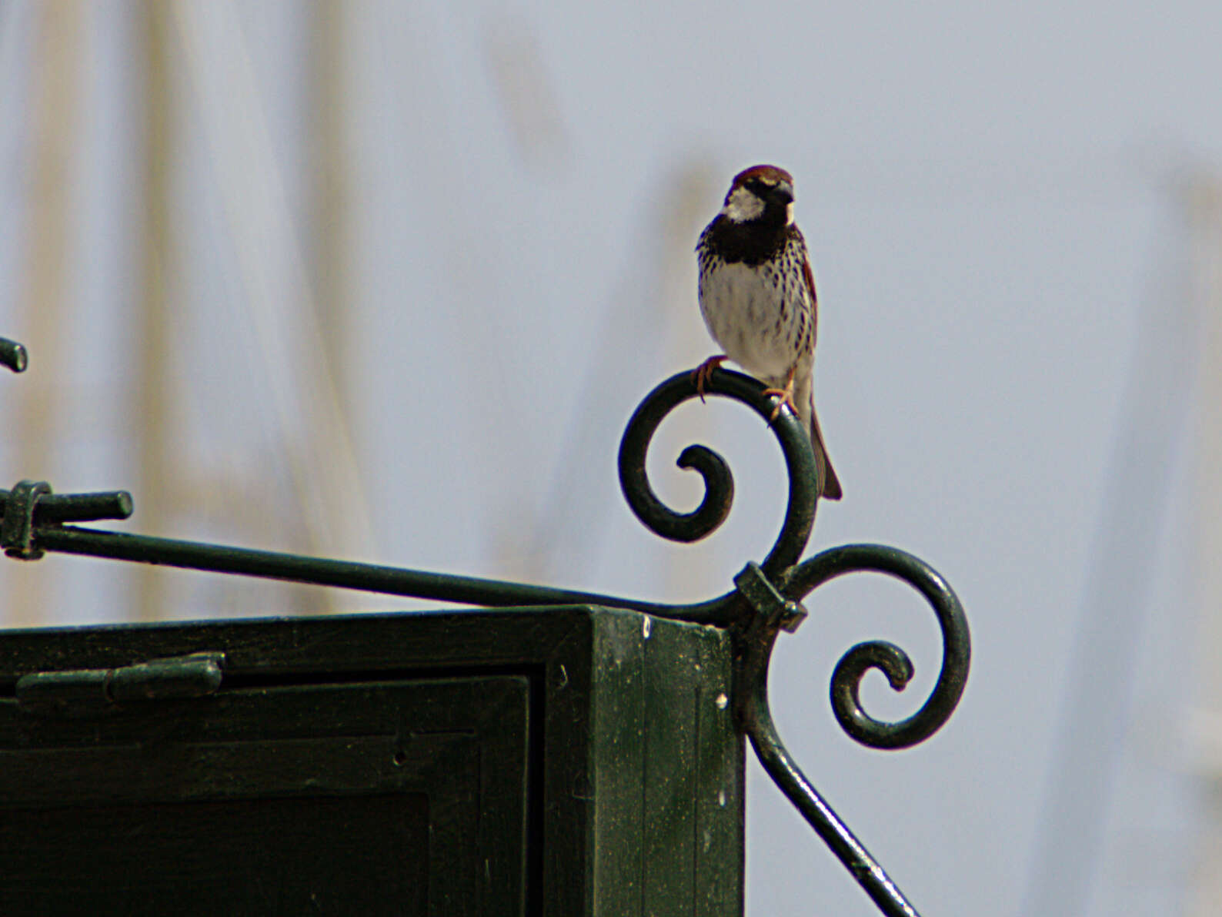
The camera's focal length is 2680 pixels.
Q: Give me the width of the metal rod seen at (345,570), please. In cm, please. Answer in JSON.
A: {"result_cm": 1.0}
Q: Guess the length of the metal bracket seen at (120,684). In cm, please. Answer in JSON.
A: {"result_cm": 8.7}
